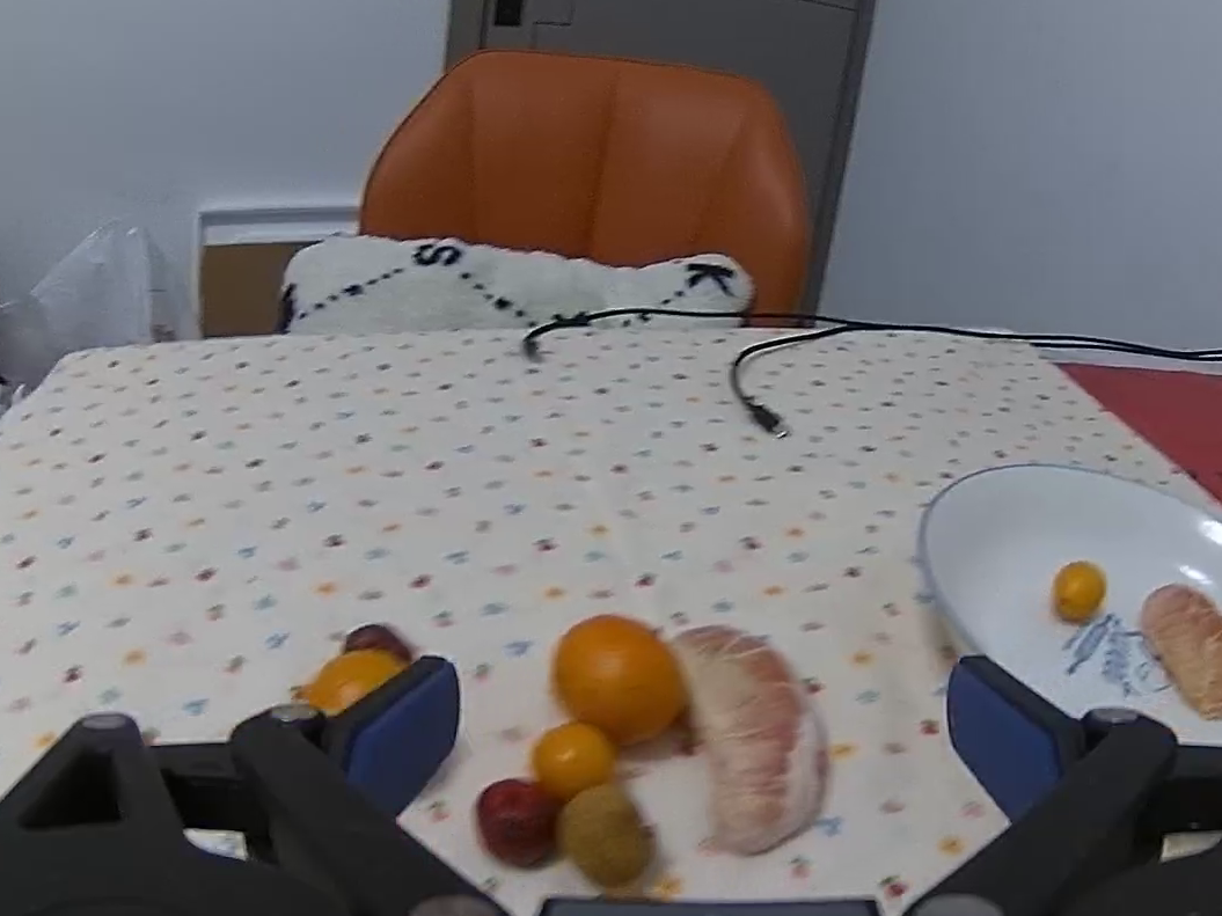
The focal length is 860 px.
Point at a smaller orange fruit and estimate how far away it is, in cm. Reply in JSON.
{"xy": [572, 759], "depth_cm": 23.1}
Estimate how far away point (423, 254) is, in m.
0.809
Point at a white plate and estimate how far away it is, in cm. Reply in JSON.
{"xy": [996, 533], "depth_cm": 37.1}
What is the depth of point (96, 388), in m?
0.403
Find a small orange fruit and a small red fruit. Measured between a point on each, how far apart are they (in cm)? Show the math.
Small orange fruit: at (616, 674), depth ≈ 24.8 cm
Small red fruit: at (514, 815), depth ≈ 21.4 cm
Offset across the image ≈ 4.1 cm
Depth offset = 24.8 - 21.4 = 3.4 cm
Distance = sqrt(offset across the image^2 + depth offset^2) = sqrt(4.1^2 + 3.4^2) = 5.3 cm
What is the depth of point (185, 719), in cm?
23.4
